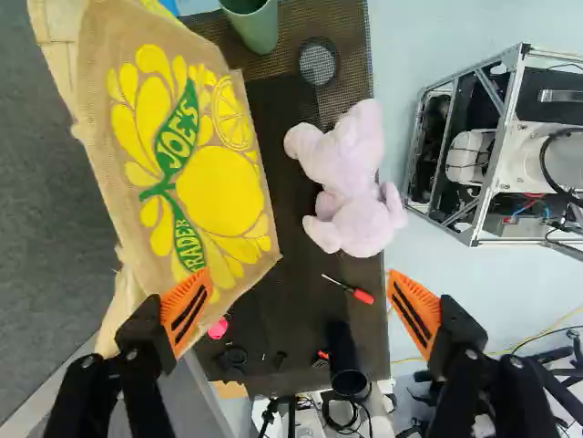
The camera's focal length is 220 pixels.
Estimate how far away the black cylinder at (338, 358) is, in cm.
54.6
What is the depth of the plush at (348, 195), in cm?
39.2
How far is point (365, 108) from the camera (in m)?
0.418
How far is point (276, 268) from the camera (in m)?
0.613
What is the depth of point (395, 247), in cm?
131.5
